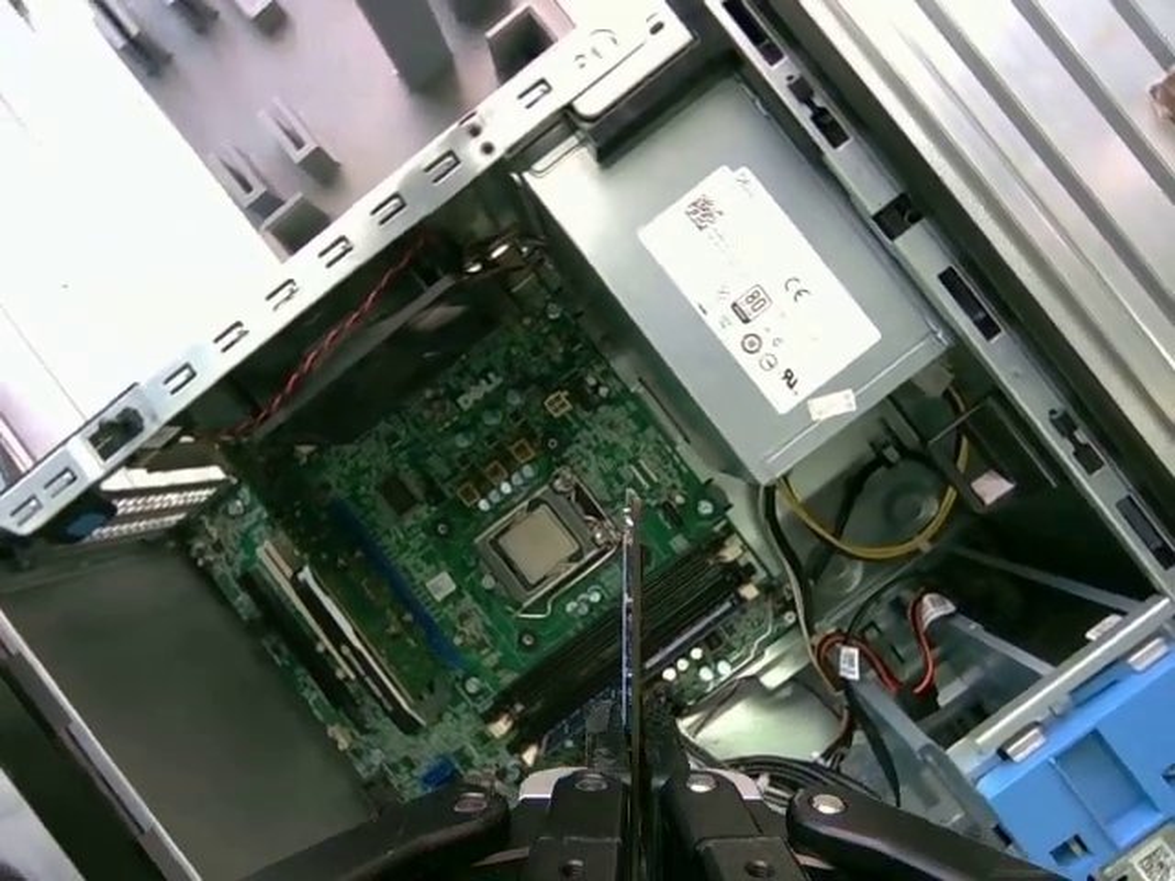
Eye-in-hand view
What is the depth value of the CPU socket at (557,533) (inches)? No need to be exact. Reply in plain English. It's about 15 in away.
Test: the CPU socket at (557,533) width greater than 5 in? no
How long does the white label at (727,246) measure from end to end (inches)? No need to be exact. Reply in plain English. That's around 3 in.
